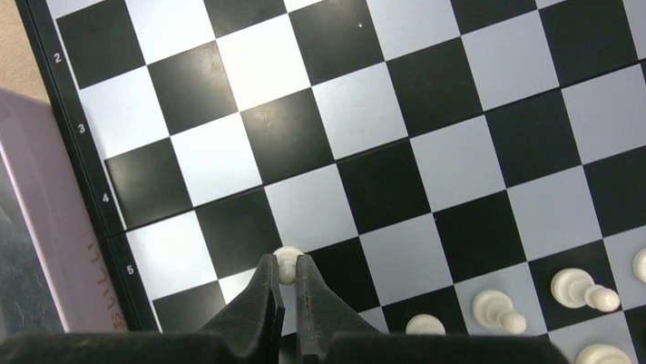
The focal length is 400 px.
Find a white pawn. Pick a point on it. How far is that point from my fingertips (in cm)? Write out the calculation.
Where the fingertips would meet: at (287, 262), depth ≈ 15.0 cm
White pawn: at (577, 292), depth ≈ 15.4 cm
Forward = object depth - fingertip depth = 15.4 - 15.0 = 0.4 cm
Right of the fingertips ≈ 11.5 cm
Down from the fingertips ≈ 1.3 cm
Straight-line distance = √(forward² + right² + down²) = √(0.4² + 11.5² + 1.3²) = 11.6 cm
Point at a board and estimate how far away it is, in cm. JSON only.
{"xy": [416, 138], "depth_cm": 16.1}
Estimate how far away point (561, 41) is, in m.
0.15
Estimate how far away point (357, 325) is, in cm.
8.2
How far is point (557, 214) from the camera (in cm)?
16.0
